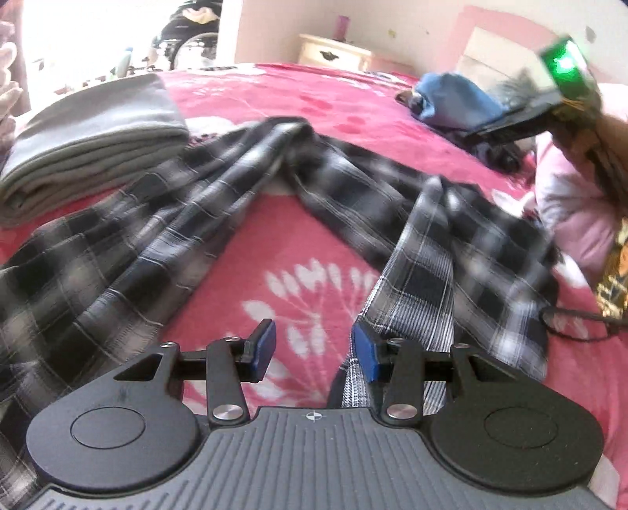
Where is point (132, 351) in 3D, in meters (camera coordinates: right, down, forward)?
(-0.104, 0.053, 0.137)

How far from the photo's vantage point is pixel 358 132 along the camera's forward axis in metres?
0.45

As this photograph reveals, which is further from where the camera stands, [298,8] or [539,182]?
[298,8]

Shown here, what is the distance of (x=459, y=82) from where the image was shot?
1.752 feet

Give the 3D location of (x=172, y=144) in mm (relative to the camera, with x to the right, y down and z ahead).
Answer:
(-150, -118, 263)

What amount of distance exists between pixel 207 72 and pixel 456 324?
0.71 m

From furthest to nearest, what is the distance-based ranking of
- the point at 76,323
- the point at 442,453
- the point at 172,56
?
1. the point at 172,56
2. the point at 76,323
3. the point at 442,453

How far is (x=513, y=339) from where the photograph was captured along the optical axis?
191 mm

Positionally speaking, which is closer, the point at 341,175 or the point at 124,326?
the point at 124,326

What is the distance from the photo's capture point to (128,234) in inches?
7.22

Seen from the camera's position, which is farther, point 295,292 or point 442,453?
point 295,292

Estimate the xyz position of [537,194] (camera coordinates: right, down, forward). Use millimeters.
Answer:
(355, -102, 366)

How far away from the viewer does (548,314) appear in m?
0.21

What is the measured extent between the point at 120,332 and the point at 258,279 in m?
0.10

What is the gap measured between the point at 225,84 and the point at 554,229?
0.66 metres

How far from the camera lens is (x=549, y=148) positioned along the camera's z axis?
1.059 feet

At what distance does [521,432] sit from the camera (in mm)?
46

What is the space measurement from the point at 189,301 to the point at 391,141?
0.41 m

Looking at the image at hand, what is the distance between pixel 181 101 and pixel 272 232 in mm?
367

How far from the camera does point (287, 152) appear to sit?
283mm

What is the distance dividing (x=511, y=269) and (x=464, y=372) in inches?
8.60

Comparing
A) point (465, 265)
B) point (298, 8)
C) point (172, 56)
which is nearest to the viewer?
point (465, 265)

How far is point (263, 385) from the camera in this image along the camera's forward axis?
0.15 meters
